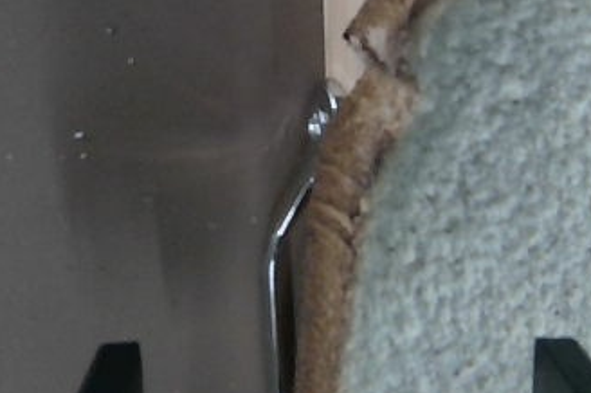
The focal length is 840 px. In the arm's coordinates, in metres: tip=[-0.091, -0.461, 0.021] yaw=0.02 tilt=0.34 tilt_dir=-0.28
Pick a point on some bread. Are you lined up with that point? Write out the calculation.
Bread: pixel (554, 148)
Going straight down, the gripper lands at: (332, 372)
Offset right in the image ≈ 0.047 m
Offset up in the image ≈ 0.040 m
Image right, in the arm's axes = (cos(yaw), sin(yaw)) = (cos(0.02), sin(0.02)) = (1.000, 0.020)
Image up, in the arm's axes = (-sin(yaw), cos(yaw)) = (-0.020, 1.000)
Move = offset right × image right + offset up × image up = 0.047 × (1.000, 0.020) + 0.040 × (-0.020, 1.000) = (0.046, 0.041) m
Target = tip + move = (-0.091, -0.461) + (0.046, 0.041) = (-0.045, -0.420) m
Length of the move = √(0.046² + 0.041²) = 0.062 m
Lined up (within 0.02 m)? 0.062 ≥ 0.02, so no
